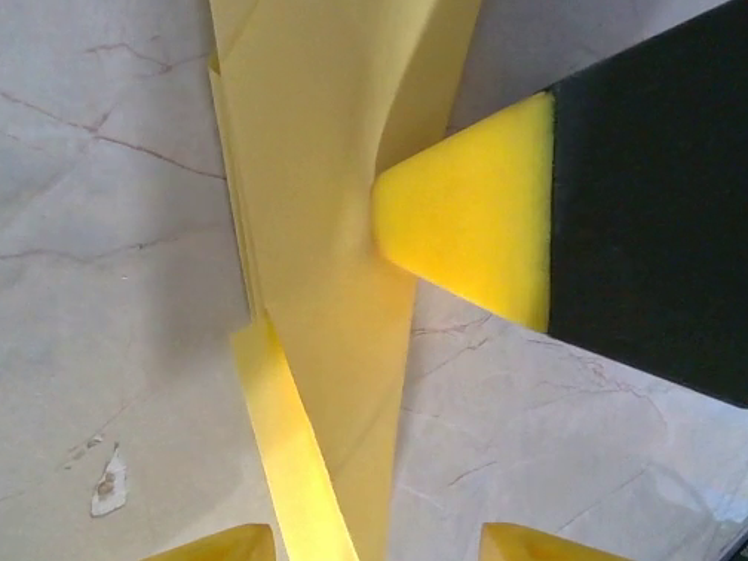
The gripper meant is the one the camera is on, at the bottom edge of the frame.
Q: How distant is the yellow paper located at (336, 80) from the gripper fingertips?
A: 0.080 metres.
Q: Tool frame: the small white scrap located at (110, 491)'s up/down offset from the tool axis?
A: Up by 0.010 metres.
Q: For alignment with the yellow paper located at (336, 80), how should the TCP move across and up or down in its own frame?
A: Left by 0.007 metres; up by 0.068 metres.
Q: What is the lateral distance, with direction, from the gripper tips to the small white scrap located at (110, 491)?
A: Left by 0.042 metres.
